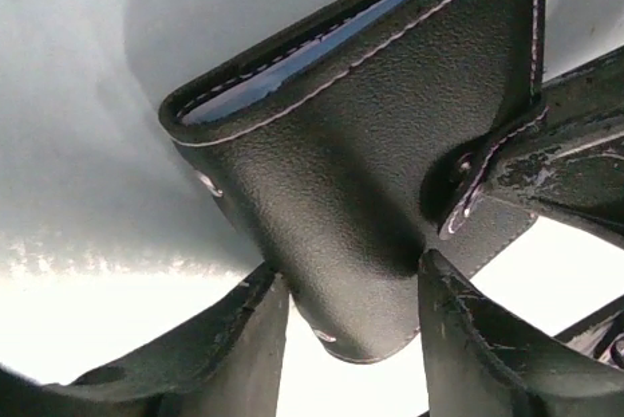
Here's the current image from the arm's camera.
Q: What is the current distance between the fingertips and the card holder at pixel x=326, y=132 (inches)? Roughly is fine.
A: 2 in.
